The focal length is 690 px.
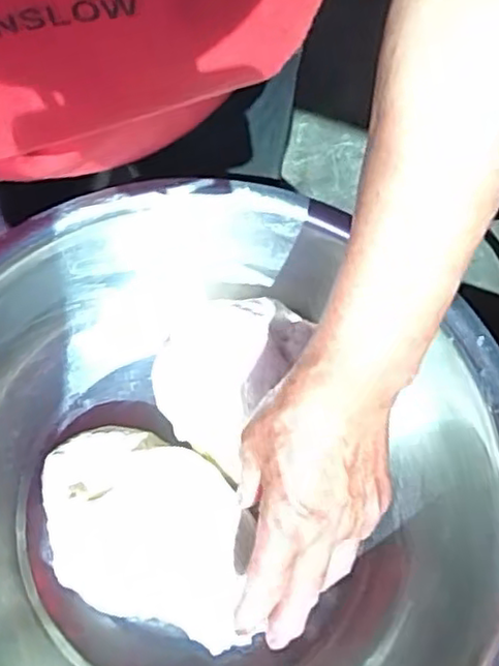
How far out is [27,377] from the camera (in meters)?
0.51

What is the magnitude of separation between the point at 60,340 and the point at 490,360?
0.993ft

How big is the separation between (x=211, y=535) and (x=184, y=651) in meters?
0.08

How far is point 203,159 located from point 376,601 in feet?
1.22

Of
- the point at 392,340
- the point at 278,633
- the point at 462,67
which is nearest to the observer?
the point at 462,67

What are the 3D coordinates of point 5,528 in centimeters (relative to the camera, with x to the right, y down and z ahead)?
(-16.8, 13.0, 47.4)

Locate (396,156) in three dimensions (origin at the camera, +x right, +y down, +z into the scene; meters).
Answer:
(0.061, -0.076, 0.290)

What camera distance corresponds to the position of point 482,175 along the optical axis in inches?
11.18

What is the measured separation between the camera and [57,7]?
0.20 metres

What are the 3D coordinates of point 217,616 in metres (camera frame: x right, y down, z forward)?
(-0.021, 0.164, 0.430)

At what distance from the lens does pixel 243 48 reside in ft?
0.74

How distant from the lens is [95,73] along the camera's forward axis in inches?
8.89

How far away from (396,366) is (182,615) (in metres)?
0.21

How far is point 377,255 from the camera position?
30.5 cm

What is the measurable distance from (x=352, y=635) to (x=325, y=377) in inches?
8.17

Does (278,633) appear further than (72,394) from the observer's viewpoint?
No

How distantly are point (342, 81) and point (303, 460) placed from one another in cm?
122.7

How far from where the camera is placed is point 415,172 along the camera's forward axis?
288 millimetres

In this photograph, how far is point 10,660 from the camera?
0.42 metres

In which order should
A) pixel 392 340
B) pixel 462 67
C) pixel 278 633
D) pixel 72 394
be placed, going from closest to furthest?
pixel 462 67 < pixel 392 340 < pixel 278 633 < pixel 72 394

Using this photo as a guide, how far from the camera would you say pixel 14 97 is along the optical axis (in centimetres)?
22.7
